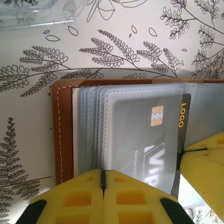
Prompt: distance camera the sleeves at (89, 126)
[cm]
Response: 8.6

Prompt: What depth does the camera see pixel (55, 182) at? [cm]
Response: 9.1

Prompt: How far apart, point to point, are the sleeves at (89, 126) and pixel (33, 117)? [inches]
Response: 1.0

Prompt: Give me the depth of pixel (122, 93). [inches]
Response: 3.4

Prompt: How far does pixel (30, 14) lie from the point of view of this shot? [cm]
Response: 7.2

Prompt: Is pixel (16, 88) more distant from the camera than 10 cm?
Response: nope

